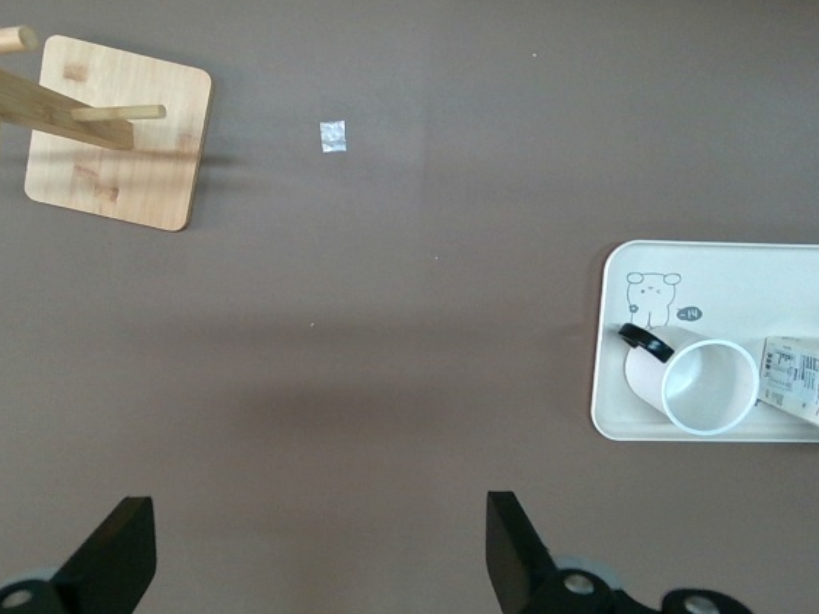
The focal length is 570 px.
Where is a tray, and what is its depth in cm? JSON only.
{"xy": [639, 411], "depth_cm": 61.3}
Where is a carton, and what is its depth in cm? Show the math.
Location: (794, 377)
Opposite edges: (789, 338), (789, 413)
Size in the image = 413 - 338 = 75 px
True size ≈ 7.9 cm
Depth = focal length × true size / size in the image = 570 × 7.9 / 75 = 60.0 cm
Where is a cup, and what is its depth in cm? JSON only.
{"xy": [693, 380], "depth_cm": 60.0}
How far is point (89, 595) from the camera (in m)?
0.12
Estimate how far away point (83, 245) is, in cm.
57.1
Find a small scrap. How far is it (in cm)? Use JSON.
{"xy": [333, 136], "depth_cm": 56.4}
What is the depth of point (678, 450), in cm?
62.6
